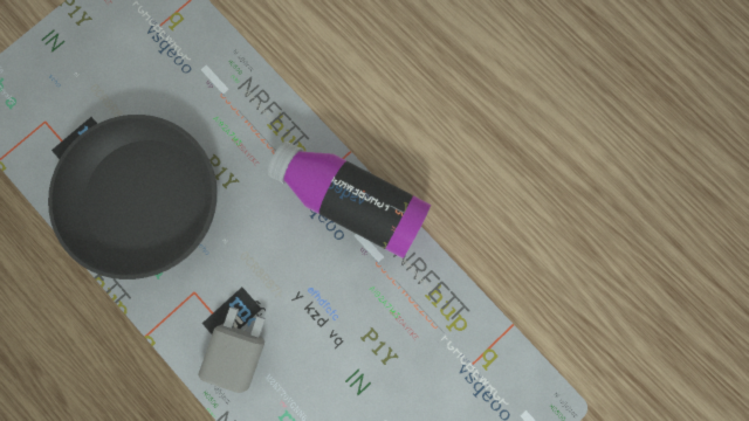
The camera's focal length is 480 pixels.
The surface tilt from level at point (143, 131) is 47°.
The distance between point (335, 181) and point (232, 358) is 0.151 m.
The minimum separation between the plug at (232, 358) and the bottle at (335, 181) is 0.090 m.
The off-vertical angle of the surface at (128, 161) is 90°.
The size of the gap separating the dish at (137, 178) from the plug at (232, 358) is 0.050 m.
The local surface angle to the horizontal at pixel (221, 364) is 0°.
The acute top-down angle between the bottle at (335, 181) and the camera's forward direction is 63°.
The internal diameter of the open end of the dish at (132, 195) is 0.122 m.
